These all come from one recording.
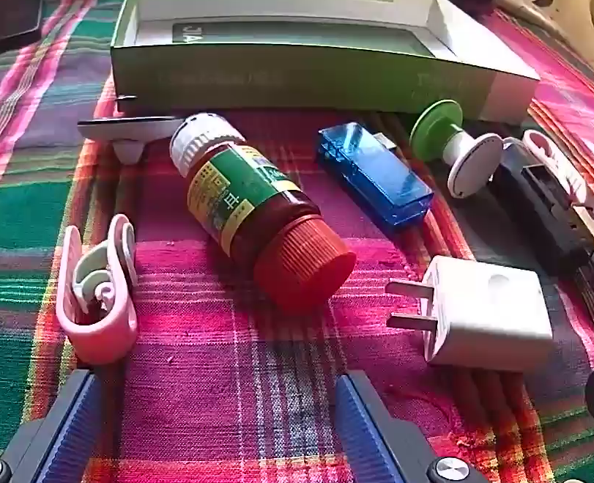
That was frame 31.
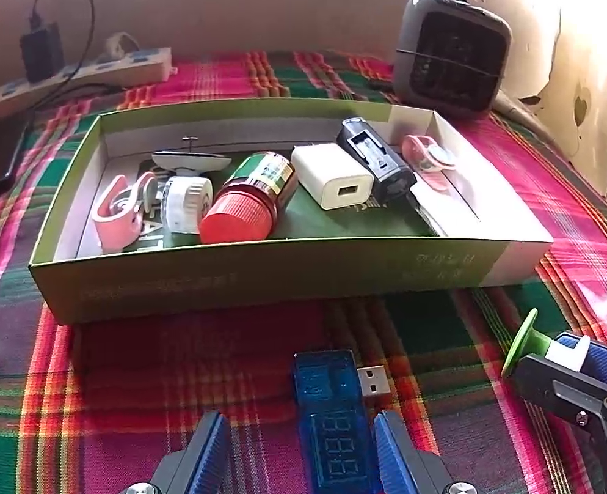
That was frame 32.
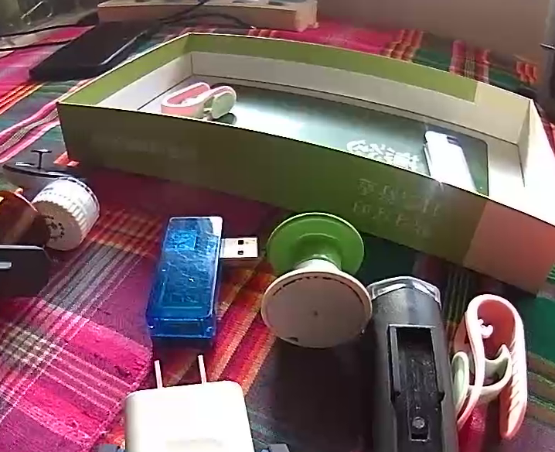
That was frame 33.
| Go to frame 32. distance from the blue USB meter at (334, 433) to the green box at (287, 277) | 62 millimeters |
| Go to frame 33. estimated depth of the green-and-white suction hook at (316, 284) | 137 millimeters |
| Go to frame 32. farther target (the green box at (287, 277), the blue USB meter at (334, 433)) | The green box |
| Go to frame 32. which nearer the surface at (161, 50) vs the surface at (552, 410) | The surface at (552, 410) |
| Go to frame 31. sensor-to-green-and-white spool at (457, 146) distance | 186 millimeters |
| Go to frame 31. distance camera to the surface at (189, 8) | 300 millimeters |
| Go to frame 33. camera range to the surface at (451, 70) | 426 millimeters |
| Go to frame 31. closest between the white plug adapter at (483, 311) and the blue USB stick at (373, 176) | The white plug adapter |
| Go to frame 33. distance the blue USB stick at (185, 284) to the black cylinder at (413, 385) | 79 millimeters |
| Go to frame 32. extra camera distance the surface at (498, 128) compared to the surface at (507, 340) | 241 millimeters |
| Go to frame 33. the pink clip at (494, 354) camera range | 145 millimeters |
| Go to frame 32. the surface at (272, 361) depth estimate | 140 millimeters |
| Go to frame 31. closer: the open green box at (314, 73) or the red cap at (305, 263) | The red cap |
